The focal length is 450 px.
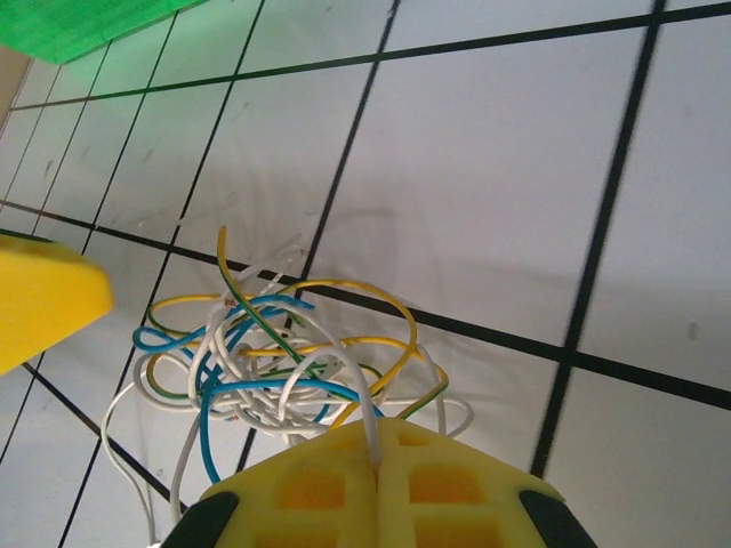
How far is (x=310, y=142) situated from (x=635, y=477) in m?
0.166

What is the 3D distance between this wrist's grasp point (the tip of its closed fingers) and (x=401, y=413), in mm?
38

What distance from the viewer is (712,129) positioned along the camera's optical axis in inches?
4.43

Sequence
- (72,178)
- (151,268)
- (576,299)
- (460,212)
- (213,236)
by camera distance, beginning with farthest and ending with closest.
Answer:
(72,178) → (151,268) → (213,236) → (460,212) → (576,299)

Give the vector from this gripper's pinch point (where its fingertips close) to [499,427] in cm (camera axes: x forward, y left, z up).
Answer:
(2.9, -3.4, -0.6)

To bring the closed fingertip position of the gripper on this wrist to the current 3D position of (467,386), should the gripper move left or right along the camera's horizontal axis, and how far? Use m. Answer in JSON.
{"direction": "right", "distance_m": 0.027}

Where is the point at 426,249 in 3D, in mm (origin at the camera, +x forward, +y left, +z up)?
(150, -20, 10)

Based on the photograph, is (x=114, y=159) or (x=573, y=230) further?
(x=114, y=159)

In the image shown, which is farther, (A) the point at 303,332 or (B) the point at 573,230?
(A) the point at 303,332

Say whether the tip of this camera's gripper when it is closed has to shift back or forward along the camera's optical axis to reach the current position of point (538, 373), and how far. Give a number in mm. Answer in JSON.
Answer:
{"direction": "forward", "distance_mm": 27}

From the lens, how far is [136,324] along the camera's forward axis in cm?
23.5

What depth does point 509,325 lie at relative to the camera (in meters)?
0.128

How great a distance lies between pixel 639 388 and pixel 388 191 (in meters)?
0.100

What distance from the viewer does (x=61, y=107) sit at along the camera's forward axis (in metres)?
0.399

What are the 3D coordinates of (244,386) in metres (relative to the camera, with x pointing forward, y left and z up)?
(0.129, 0.034, -0.031)

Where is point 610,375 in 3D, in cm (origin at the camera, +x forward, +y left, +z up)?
(11.1, -6.1, -2.4)

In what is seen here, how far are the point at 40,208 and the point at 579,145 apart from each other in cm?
39.6

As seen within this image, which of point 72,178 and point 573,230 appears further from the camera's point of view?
point 72,178

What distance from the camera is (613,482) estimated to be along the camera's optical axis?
10.4 centimetres

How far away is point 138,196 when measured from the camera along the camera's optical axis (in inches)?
10.69

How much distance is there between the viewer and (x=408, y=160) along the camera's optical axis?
164 mm

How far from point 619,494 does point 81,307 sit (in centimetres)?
16.9

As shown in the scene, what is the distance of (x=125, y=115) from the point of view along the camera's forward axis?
31.5cm

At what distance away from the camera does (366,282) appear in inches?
6.30

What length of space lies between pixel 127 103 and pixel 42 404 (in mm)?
209

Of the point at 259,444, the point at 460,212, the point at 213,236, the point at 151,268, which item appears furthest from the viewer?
the point at 151,268

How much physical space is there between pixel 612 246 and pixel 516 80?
6.6cm
